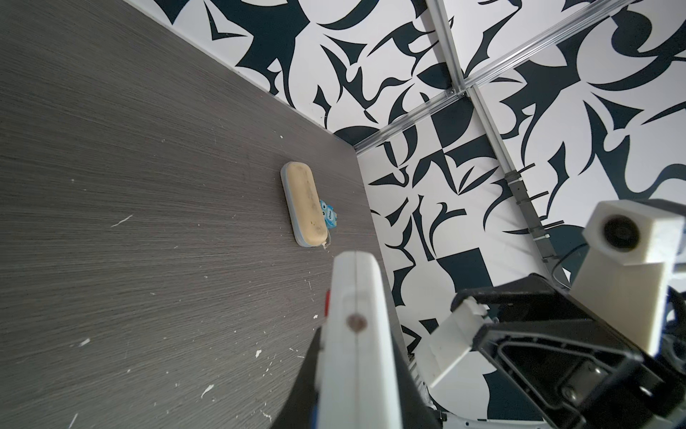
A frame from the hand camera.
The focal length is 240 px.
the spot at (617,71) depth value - 62 cm
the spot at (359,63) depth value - 64 cm
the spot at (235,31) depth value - 48 cm
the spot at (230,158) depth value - 43 cm
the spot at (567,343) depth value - 14 cm
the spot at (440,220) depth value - 80 cm
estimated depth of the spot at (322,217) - 53 cm
